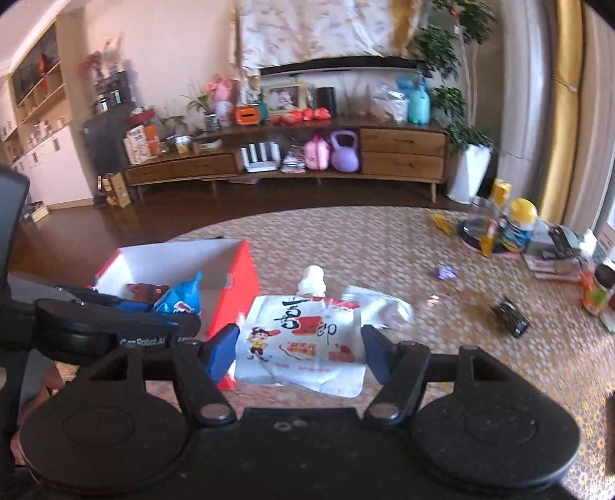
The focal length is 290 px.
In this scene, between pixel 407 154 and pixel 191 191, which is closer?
pixel 407 154

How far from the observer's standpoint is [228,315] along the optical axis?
0.36 metres

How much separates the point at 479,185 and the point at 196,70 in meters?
2.22

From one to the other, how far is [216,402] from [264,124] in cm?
193.8

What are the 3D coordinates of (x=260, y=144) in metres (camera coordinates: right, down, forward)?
(-0.286, -0.829, 1.889)

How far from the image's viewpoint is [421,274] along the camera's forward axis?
491 mm

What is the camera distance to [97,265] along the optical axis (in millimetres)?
1607

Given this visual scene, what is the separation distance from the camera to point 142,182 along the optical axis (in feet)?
7.06

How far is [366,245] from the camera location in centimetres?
57.9

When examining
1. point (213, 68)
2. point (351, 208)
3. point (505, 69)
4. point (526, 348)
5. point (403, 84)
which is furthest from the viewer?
point (213, 68)

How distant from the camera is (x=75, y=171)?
7.478 ft

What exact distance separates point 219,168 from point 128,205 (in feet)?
3.63

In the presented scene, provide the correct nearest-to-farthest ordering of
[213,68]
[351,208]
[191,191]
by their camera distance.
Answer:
[351,208]
[213,68]
[191,191]

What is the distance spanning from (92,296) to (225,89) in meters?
2.08

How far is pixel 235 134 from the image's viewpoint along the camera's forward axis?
1.72 meters

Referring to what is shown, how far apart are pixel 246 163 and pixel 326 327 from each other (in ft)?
6.50

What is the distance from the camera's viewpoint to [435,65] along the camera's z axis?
1233 millimetres

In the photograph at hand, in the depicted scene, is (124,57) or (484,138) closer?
(484,138)

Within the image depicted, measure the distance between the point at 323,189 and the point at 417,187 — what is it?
64.7 centimetres

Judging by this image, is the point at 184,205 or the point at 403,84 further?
the point at 184,205

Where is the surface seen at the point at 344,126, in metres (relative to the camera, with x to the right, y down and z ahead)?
(0.254, -0.800, 1.544)

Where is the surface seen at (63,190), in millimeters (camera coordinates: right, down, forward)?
(-2907, -876, 2524)

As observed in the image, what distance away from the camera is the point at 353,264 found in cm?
53.6
